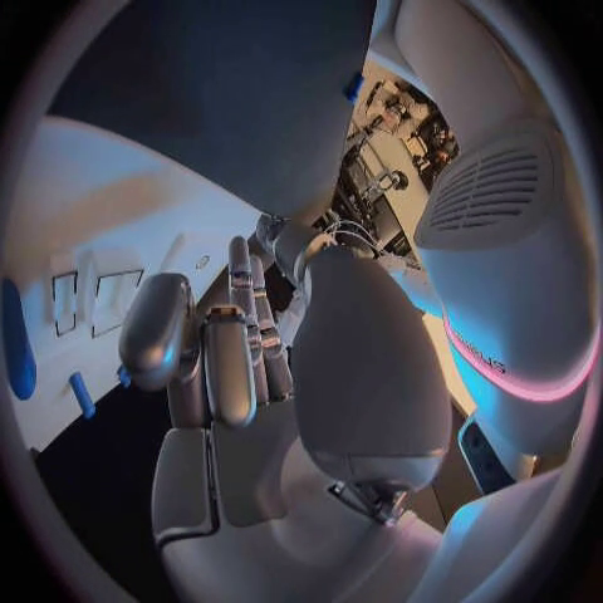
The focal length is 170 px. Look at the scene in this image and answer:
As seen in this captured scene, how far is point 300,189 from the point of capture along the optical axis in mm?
299

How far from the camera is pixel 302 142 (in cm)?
17.5

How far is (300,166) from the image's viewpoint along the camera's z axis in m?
0.225

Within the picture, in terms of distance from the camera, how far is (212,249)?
0.705ft

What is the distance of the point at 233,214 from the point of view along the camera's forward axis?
19.4 centimetres

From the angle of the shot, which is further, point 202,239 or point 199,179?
point 202,239

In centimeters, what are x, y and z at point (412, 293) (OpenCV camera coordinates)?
(34.6, -1.7, 44.3)

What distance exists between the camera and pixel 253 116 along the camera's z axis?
100 millimetres

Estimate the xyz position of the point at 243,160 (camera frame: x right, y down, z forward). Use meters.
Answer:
(-0.052, -0.106, 0.134)

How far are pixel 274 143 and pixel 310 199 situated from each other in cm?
26.9

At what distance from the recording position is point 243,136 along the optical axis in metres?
0.110

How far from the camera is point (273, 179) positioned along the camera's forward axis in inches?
7.92

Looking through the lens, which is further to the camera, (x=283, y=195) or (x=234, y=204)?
(x=283, y=195)

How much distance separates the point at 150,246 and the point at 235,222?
0.122 metres

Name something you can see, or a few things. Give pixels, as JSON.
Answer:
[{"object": "blue peg", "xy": [81, 393]}, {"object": "board", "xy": [114, 226]}]

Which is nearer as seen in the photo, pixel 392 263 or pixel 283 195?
pixel 283 195

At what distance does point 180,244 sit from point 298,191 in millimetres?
229

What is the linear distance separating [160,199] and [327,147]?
24.3 centimetres
